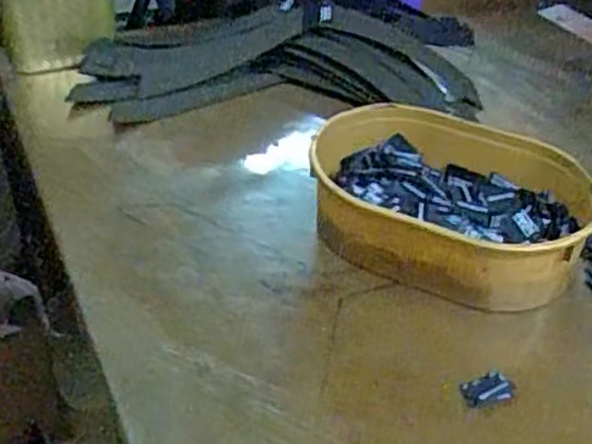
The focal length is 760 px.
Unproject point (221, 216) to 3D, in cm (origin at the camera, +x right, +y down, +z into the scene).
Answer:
(-5.3, -0.4, 54.7)

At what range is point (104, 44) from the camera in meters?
0.683

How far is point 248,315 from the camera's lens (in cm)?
46.4

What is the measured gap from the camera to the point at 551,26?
660 mm

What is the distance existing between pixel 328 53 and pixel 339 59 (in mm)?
11

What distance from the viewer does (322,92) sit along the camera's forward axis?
0.665 metres

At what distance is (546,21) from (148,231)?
0.391m

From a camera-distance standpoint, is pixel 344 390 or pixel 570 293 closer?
pixel 344 390

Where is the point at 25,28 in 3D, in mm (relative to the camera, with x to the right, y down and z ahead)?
(-251, -179, 721)

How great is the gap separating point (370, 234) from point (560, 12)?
31.4 centimetres

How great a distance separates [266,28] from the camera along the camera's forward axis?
68.7 centimetres

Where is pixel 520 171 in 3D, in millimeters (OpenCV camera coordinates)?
(153, -35, 514)

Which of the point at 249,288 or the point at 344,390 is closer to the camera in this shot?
the point at 344,390

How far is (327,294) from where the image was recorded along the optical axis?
480 millimetres

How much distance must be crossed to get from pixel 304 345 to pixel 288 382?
0.093 feet

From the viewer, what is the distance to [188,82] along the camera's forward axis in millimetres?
648

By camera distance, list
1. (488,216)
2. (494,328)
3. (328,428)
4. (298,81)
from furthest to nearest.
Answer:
(298,81), (488,216), (494,328), (328,428)

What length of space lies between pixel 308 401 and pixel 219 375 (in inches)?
2.06

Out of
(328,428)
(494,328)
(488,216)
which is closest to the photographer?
(328,428)

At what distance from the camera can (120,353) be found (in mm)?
440

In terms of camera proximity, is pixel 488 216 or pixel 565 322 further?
pixel 488 216

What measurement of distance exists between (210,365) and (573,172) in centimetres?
26.3

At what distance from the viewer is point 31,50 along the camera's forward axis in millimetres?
723
